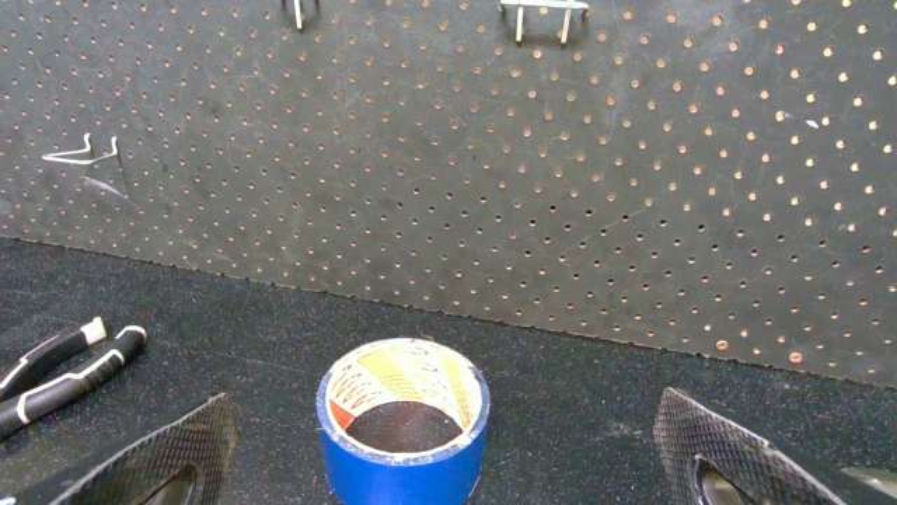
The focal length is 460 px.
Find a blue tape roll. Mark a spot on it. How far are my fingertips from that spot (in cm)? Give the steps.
Where the fingertips would meet: pixel (447, 398), depth ≈ 9.9 cm
Blue tape roll: pixel (430, 477), depth ≈ 21.7 cm
Ahead = object depth − fingertip depth = 21.7 − 9.9 = 11.8 cm
Right of the fingertips ≈ -0.7 cm
Down from the fingertips ≈ 7.4 cm
Straight-line distance = √(ahead² + right² + down²) = √(11.8² + (-0.7)² + 7.4²) = 13.9 cm
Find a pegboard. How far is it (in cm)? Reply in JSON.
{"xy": [621, 187], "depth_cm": 31.7}
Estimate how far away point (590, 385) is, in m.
0.325
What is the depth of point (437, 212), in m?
0.357
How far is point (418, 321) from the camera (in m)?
0.379
